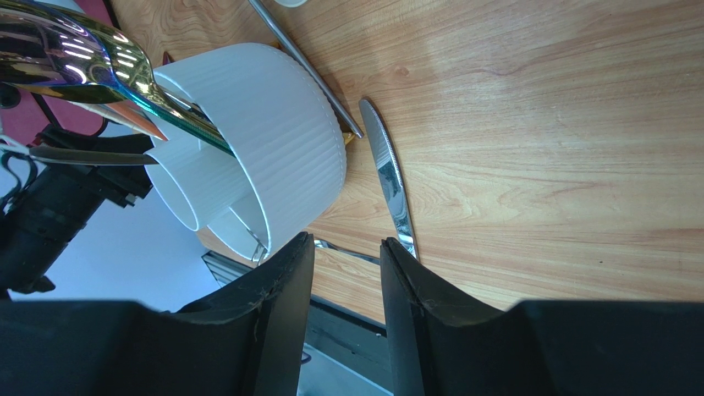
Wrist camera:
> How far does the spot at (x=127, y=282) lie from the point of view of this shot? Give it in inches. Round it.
Close to 30 in.
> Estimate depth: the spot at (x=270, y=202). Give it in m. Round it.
Its depth is about 0.21 m.
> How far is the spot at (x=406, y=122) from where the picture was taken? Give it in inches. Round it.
The depth is 9 in.
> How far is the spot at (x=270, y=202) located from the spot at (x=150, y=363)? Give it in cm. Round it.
That's roughly 18 cm.
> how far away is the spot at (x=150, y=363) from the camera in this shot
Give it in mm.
Roughly 36 mm from the viewpoint.
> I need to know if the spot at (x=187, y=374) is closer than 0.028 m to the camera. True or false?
false
